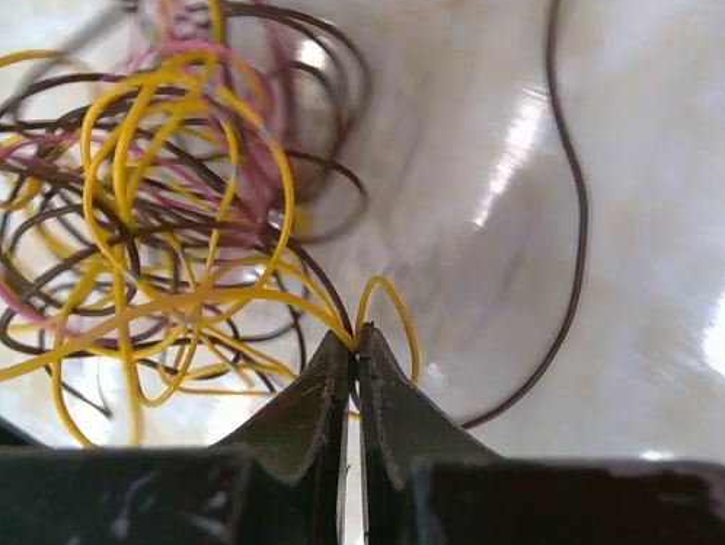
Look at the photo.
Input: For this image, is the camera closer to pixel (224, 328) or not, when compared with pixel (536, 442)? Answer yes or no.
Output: No
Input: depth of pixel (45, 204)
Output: From where the picture was taken, pixel (45, 204) is about 0.194 meters away.
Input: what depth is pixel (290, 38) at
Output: From the viewpoint of this photo, pixel (290, 38) is 0.156 meters away.
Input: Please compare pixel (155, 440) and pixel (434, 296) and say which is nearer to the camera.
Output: Between pixel (155, 440) and pixel (434, 296), the lens is nearest to pixel (434, 296).
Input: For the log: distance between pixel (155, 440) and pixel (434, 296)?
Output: A string stretched from pixel (155, 440) to pixel (434, 296) would measure 0.125 meters.
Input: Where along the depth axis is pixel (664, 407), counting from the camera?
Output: The distance between the lens and pixel (664, 407) is 0.140 meters.
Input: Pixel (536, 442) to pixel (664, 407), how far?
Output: Pixel (664, 407) lies at a distance from pixel (536, 442) of about 0.034 meters.
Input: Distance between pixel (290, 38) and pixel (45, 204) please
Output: Going straight from pixel (290, 38) to pixel (45, 204) covers 0.104 meters.
